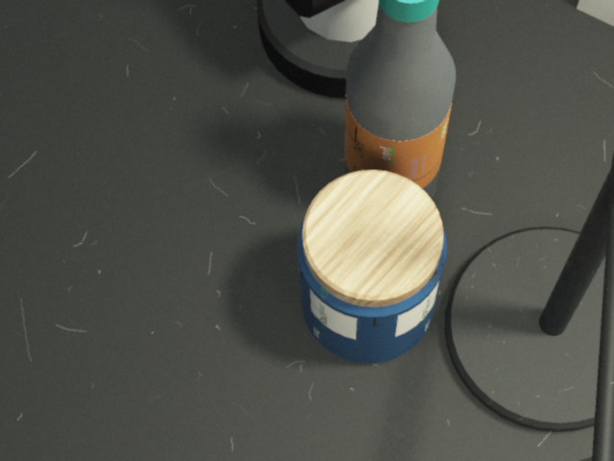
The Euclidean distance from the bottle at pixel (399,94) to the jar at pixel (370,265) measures 3.6 in.
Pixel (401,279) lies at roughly 26.1 in from the camera.
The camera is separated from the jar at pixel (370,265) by 26.2 in.
